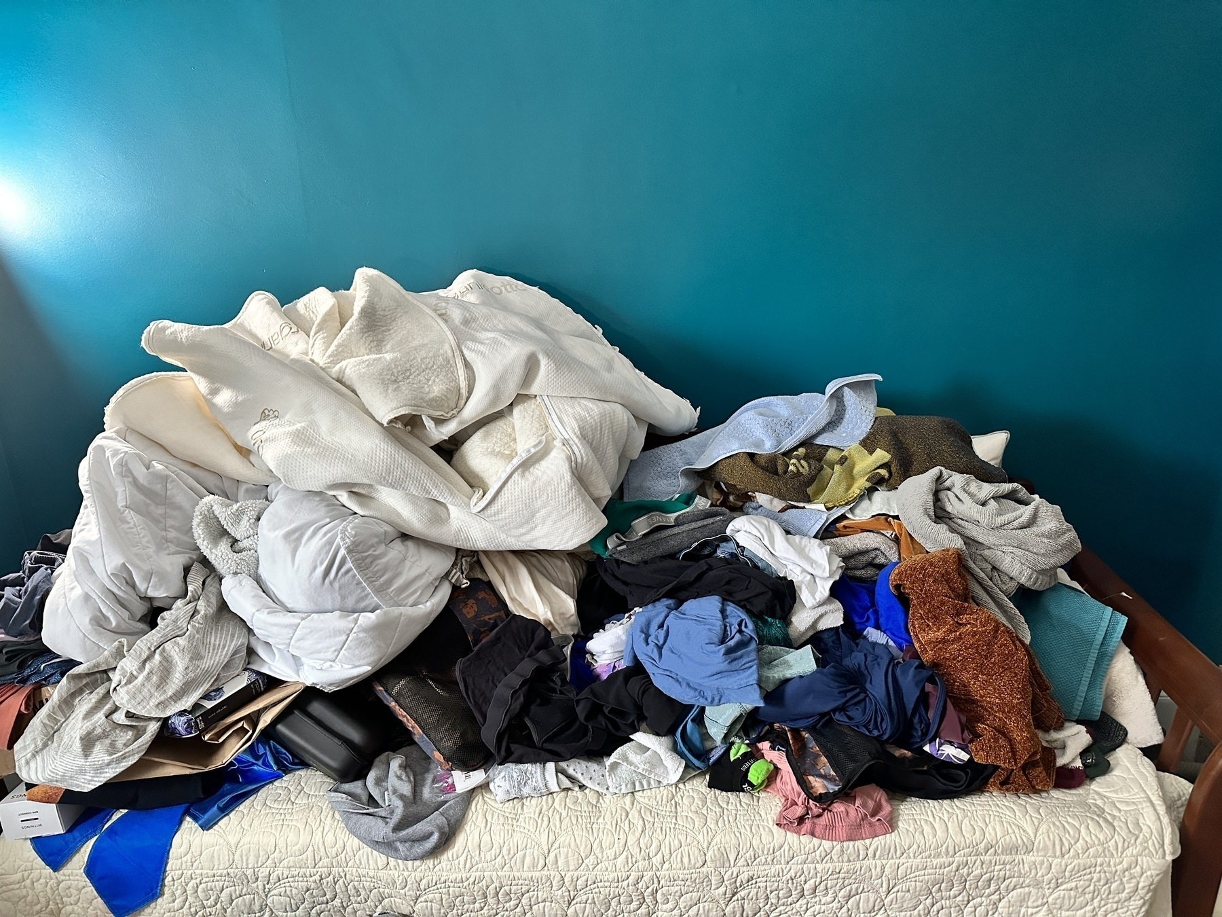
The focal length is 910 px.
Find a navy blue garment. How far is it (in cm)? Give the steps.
Location: (861, 693)
Edge pixels: (770, 691), (943, 703)
Span in pixels = sqrt((943 - 770)^2 + (703 - 691)^2) = 173 px
Physical span ≈ 25.3 cm
Depth = focal length * physical span / span in pixels = 910 * 25.3 / 173 = 133.1 cm
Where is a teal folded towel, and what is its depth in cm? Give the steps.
Location: (1072, 644)
Edge pixels: (1053, 586), (1095, 718)
Span in pixels = sqrt((1095 - 1053)^2 + (718 - 586)^2) = 139 px
Physical span ≈ 21.9 cm
Depth = focal length * physical span / span in pixels = 910 * 21.9 / 139 = 143.4 cm
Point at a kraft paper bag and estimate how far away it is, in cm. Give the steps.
Location: (213, 738)
Edge pixels: (110, 782), (303, 686)
Span in pixels = sqrt((303 - 110)^2 + (782 - 686)^2) = 216 px
Physical span ≈ 33.5 cm
Depth = focal length * physical span / span in pixels = 910 * 33.5 / 216 = 141.1 cm
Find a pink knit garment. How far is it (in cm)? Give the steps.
Location: (829, 817)
Edge pixels: (765, 786), (890, 831)
Span in pixels = sqrt((890 - 765)^2 + (831 - 786)^2) = 133 px
Physical span ≈ 18.8 cm
Depth = focal length * physical span / span in pixels = 910 * 18.8 / 133 = 128.6 cm
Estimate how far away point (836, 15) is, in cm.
164.9
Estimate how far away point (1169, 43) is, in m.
1.64
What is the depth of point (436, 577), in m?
1.48
